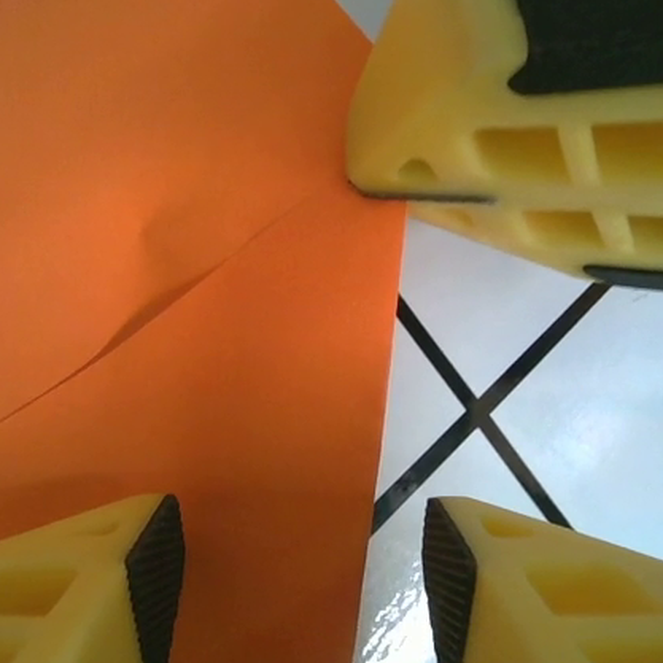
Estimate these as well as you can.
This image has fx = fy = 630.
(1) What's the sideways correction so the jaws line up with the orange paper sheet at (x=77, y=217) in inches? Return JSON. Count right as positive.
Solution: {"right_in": -1.5}
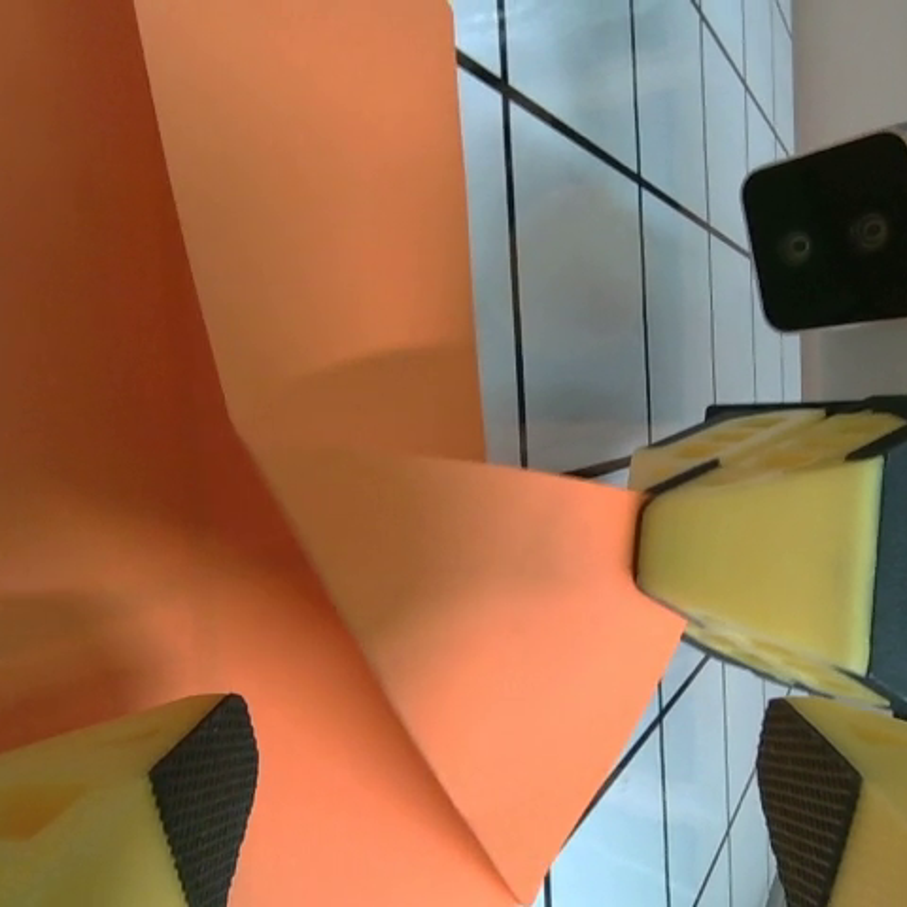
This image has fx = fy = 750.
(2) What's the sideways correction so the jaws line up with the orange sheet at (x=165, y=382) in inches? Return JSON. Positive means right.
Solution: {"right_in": -1.8}
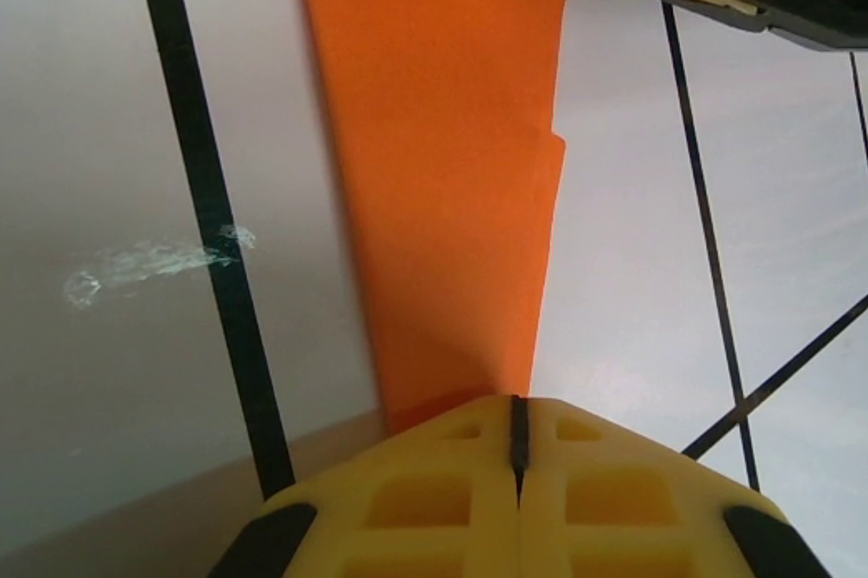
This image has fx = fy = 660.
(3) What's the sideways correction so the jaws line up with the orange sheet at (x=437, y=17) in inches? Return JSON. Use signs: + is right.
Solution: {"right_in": -0.5}
